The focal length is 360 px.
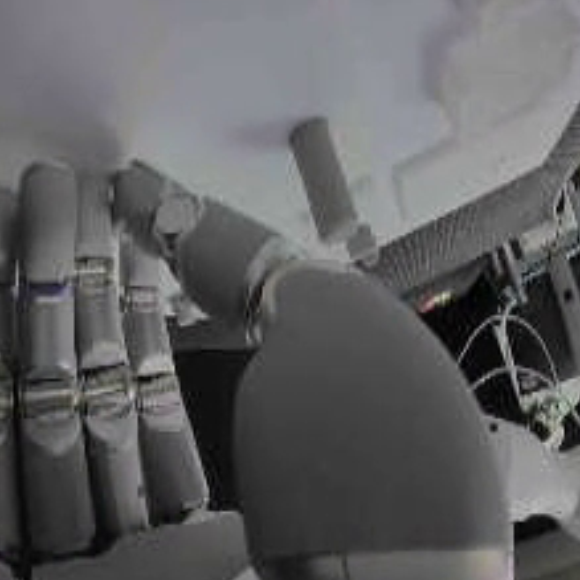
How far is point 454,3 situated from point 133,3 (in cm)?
11.5

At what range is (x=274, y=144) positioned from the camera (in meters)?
0.157

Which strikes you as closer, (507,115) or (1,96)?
(1,96)

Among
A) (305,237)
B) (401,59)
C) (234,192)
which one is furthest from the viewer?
(305,237)

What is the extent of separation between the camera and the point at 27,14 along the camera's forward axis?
0.194 ft

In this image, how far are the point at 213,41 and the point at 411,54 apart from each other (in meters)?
0.086

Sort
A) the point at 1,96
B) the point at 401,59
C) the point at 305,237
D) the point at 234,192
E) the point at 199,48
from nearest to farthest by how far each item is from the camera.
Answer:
the point at 1,96 → the point at 199,48 → the point at 401,59 → the point at 234,192 → the point at 305,237

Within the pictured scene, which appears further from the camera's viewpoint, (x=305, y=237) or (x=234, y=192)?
(x=305, y=237)

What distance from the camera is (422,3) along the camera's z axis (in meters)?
0.114

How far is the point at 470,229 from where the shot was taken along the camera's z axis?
0.484m

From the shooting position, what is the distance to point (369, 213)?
0.280 metres

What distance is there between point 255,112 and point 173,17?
54 mm

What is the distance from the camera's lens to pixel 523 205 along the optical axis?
47.6cm

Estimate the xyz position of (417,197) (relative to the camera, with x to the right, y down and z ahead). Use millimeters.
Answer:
(105, -60, 285)

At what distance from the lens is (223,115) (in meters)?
0.128

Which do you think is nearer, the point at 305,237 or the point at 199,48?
the point at 199,48

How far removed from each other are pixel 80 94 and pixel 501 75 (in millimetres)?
197

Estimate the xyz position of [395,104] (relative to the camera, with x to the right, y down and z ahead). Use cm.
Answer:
(5.4, -7.1, 16.5)

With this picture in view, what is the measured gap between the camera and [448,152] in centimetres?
22.8

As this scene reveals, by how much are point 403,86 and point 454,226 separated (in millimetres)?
320

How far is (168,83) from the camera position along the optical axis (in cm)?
10.3

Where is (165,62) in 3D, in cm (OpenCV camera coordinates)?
(-3.5, -5.6, 9.5)

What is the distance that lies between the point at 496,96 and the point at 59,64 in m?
0.213
